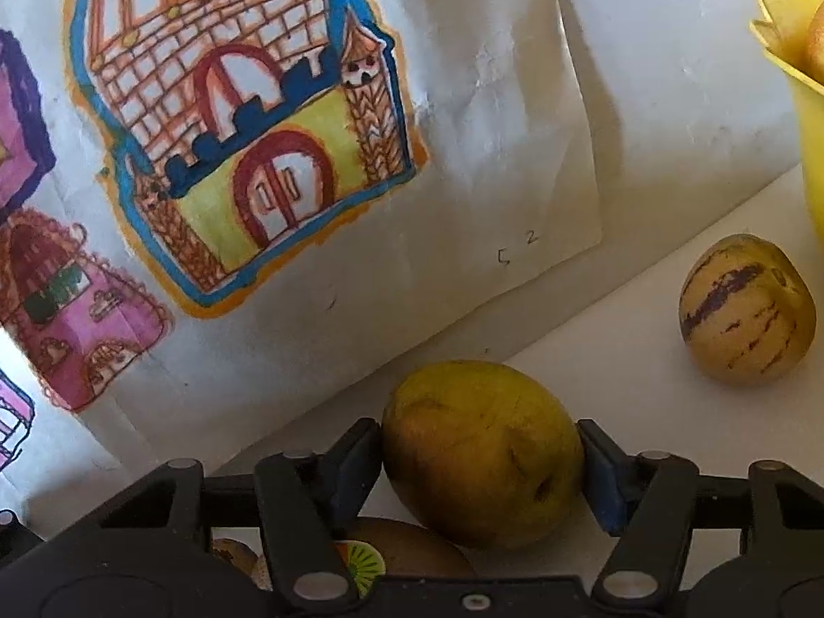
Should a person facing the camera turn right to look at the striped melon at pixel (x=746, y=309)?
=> no
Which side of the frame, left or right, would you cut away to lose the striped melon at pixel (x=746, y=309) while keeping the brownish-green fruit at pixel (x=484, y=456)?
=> right
